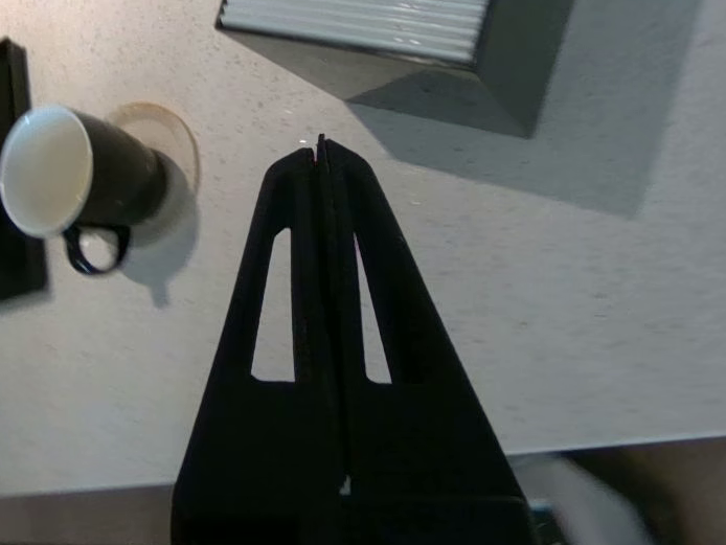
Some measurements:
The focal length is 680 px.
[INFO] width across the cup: 0.111 meters.
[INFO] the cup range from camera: 0.475 meters.
